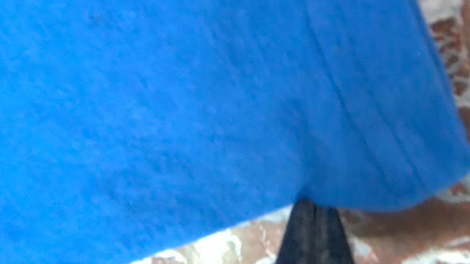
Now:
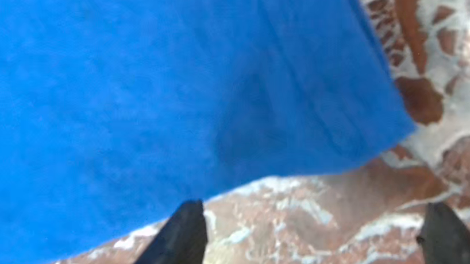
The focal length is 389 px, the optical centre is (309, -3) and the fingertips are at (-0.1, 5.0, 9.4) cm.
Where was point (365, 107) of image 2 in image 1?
[425, 141]
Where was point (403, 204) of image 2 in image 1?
[452, 240]
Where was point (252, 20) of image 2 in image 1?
[295, 38]
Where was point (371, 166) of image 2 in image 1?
[423, 203]
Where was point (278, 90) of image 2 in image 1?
[322, 117]
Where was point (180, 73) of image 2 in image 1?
[206, 91]
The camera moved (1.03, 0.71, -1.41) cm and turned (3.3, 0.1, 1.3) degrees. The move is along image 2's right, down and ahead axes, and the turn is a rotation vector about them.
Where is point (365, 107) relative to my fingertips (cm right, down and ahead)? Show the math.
Same point in image 1: (425, 141)
Lens distortion: small
With the camera's turn undone = (425, 141) rotated by (-3.3, -0.1, -1.3) degrees = (431, 164)
Shift in x = 431 - 365 = 66 px
Pixels from centre = 431 - 309 = 122 px
Depth = (focal length * move right - pixels from centre * move ahead) / shift = (389 * 1.03 - 122 * (-1.41)) / 66 = (400.67 - (-172.02)) / 66 = 572.69 / 66 = 8.7 cm
Right of the camera: about 1.2 cm
Down from the camera: about 2.3 cm
From the fingertips = (right, down, depth) - fingertips = (1.2, 2.3, 8.7) - (-0.1, 5.0, 9.4) = (1.3, -2.7, -0.7) cm
Would closing now pinch that exact spot? no
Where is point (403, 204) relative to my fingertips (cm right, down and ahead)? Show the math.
Same point in image 1: (452, 240)
Lens distortion: small
With the camera's turn undone = (452, 240) rotated by (-3.3, -0.1, -1.3) degrees = (463, 269)
Shift in y = 269 - 204 = 65 px
Pixels from centre = 269 - (-3) = 272 px
Depth = (focal length * move down - pixels from centre * move ahead) / shift = (389 * 0.71 - 272 * (-1.41)) / 65 = (276.19 - (-383.52)) / 65 = 659.71 / 65 = 10.1 cm
Right of the camera: about 2.5 cm
Down from the camera: about 5.0 cm
From the fingertips = (right, down, depth) - fingertips = (2.5, 5.0, 10.1) - (-0.1, 5.0, 9.4) = (2.6, 0.0, 0.7) cm
Would closing now pinch that exact spot? maybe
